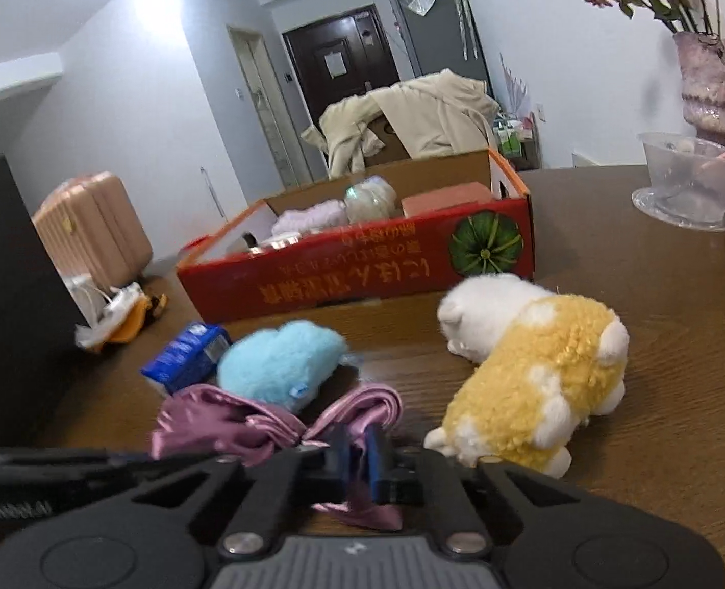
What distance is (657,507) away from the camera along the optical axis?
0.109m

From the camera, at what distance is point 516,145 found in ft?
5.517

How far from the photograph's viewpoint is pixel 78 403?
330 mm

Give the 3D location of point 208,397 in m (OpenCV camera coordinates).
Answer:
(-0.077, 0.050, 0.173)

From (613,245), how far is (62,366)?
64.2 centimetres

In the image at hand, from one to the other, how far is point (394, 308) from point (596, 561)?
268mm

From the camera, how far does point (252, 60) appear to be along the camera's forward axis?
3347mm

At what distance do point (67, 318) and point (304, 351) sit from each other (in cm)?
41.0

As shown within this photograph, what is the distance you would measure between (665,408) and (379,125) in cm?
107.4

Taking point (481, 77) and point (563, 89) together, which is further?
point (481, 77)

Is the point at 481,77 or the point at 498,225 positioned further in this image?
the point at 481,77

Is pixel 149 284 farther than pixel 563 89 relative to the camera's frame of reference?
No

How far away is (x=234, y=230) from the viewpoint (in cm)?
45.1

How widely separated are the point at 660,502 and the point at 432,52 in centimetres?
306.5

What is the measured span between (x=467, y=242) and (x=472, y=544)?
250mm

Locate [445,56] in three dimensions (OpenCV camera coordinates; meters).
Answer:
(0.621, -1.839, 2.436)

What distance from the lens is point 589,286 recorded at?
259 millimetres

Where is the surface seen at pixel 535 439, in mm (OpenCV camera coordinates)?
(65, 52, 123)

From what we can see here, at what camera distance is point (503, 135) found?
5.466ft

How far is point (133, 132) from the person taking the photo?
2509 millimetres

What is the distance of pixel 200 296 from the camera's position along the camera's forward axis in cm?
35.6

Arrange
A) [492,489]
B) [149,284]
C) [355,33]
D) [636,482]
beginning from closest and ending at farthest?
1. [492,489]
2. [636,482]
3. [149,284]
4. [355,33]

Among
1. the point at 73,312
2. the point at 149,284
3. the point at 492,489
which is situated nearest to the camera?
the point at 492,489
